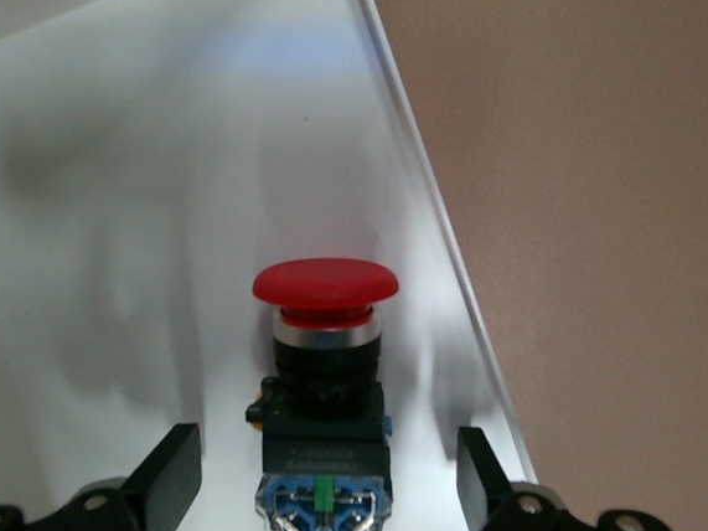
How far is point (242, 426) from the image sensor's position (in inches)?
6.78

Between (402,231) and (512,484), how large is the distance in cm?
8.5

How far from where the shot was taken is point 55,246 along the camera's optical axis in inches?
6.76

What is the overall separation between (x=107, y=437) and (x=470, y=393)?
0.136 meters

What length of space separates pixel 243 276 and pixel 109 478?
0.306 ft

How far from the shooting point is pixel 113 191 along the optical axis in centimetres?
16.8

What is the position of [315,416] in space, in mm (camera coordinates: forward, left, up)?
(138, 11, -43)

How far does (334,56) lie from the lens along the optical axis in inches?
6.08

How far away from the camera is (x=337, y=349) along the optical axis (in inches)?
5.20

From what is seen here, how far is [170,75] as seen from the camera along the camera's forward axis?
161mm

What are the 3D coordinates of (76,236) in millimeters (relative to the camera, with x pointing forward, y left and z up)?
(171, 98, 10)

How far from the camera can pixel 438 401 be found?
0.172 metres

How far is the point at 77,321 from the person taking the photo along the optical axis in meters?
0.175

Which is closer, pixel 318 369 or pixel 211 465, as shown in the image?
pixel 318 369

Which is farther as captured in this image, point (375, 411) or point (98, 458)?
point (98, 458)

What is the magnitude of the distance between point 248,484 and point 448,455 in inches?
2.89

